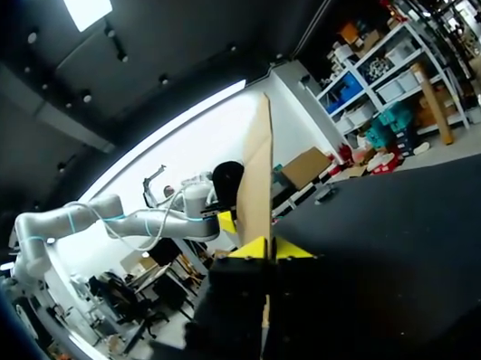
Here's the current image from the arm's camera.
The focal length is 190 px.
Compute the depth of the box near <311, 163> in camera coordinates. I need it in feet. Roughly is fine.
5ft, roughly.

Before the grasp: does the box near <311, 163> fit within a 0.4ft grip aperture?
Nope.

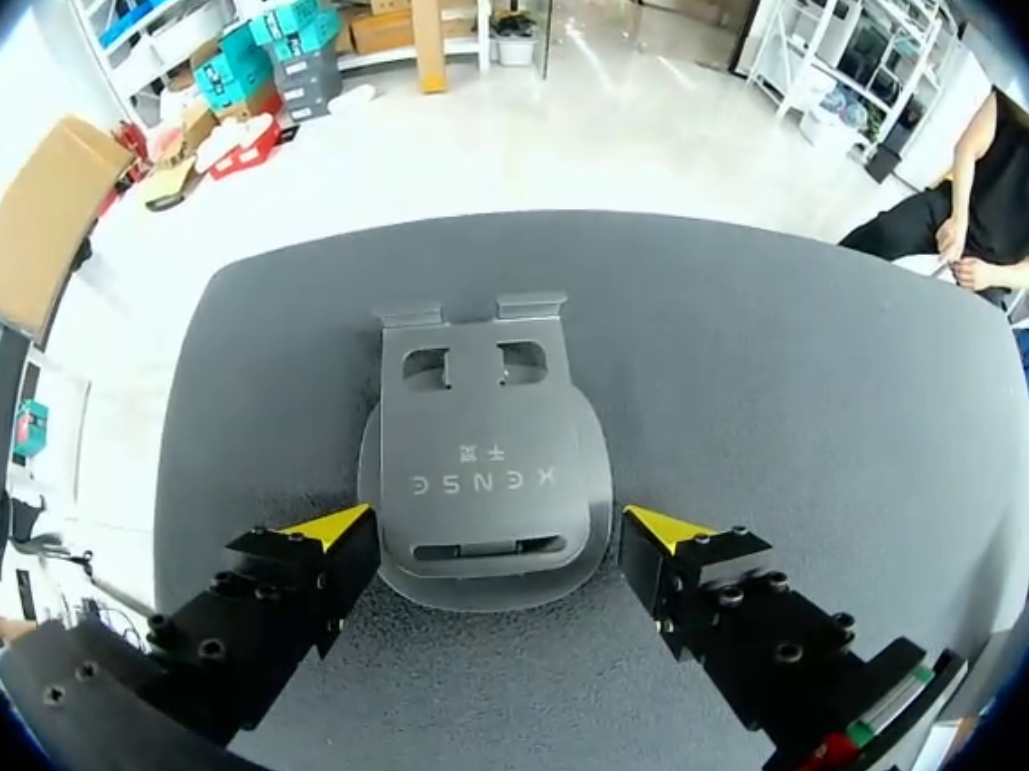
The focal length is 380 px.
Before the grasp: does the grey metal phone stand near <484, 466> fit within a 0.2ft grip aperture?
Nope.

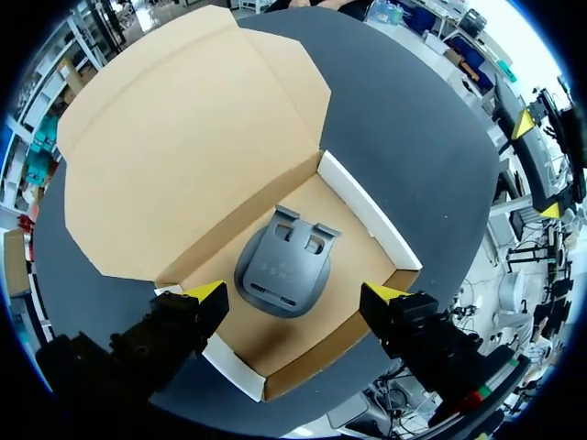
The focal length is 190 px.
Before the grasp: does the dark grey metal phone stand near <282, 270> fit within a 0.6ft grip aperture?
Yep.

